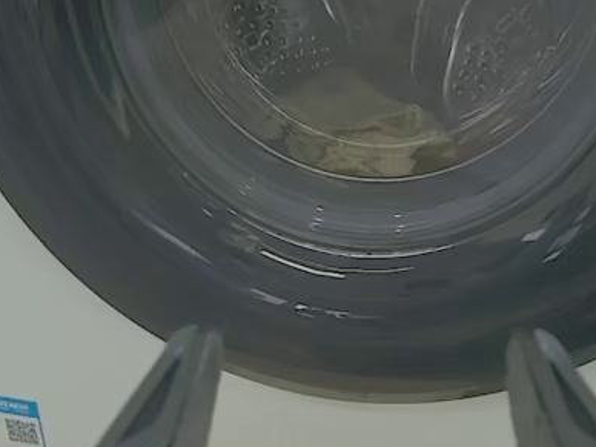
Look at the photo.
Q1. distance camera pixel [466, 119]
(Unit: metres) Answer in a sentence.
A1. The distance between the lens and pixel [466, 119] is 0.449 m.

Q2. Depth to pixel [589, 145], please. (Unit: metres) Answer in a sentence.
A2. From where the picture was taken, pixel [589, 145] is about 0.413 m away.

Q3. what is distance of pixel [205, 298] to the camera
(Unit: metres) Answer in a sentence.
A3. The z-distance from the camera to pixel [205, 298] is 0.463 m.

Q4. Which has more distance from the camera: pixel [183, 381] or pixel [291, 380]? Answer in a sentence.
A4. Comparing pixel [291, 380] with pixel [183, 381], the object at greater depth is pixel [291, 380].

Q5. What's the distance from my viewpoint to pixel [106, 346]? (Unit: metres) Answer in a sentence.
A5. Pixel [106, 346] appears at a camera distance of 0.546 m.

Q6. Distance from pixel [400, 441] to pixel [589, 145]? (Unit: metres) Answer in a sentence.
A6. Taking depth into account, pixel [589, 145] and pixel [400, 441] are 0.259 m apart.

